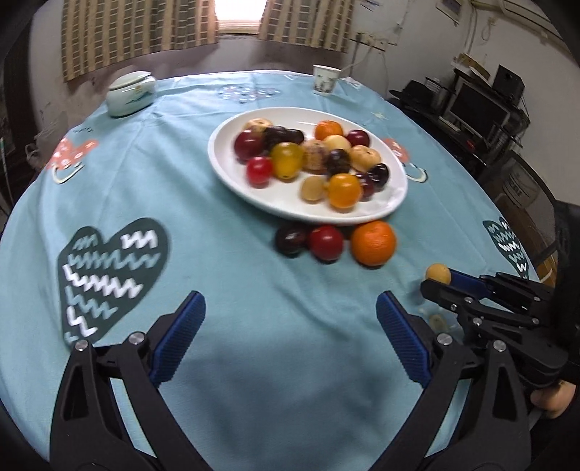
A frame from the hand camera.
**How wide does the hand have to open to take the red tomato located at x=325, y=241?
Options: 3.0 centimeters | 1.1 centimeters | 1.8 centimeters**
3.0 centimeters

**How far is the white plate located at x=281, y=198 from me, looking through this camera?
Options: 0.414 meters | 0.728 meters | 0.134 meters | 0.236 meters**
0.236 meters

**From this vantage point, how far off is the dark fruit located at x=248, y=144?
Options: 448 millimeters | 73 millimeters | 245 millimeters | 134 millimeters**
245 millimeters

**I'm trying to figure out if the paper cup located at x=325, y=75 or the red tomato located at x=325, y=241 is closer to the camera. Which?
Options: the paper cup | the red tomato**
the red tomato

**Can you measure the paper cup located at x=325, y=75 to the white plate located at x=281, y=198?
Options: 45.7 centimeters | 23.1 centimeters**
45.7 centimeters

